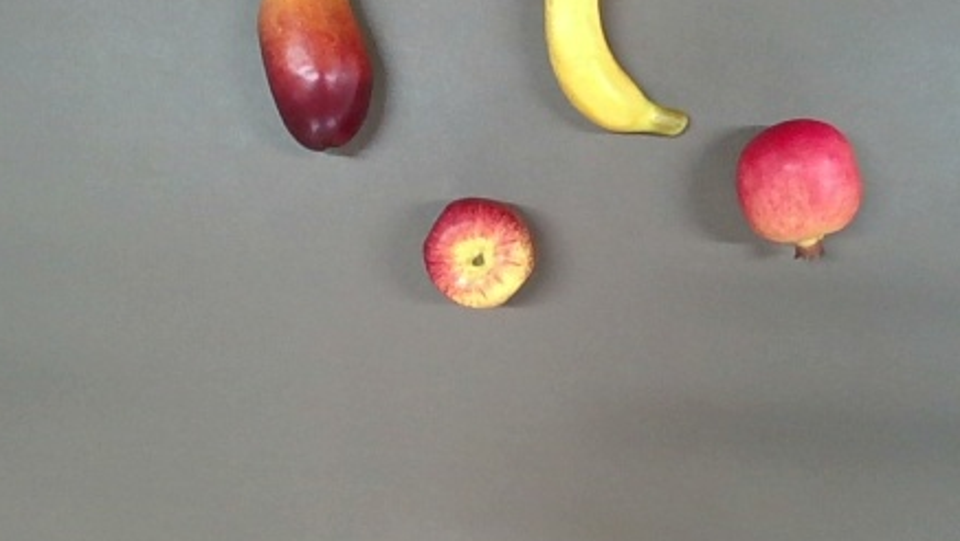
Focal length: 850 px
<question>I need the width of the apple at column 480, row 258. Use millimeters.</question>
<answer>Approximately 68 millimeters</answer>
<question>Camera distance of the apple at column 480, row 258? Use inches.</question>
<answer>Approximately 21.3 inches</answer>
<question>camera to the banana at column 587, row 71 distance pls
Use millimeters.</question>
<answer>Approximately 536 millimeters</answer>
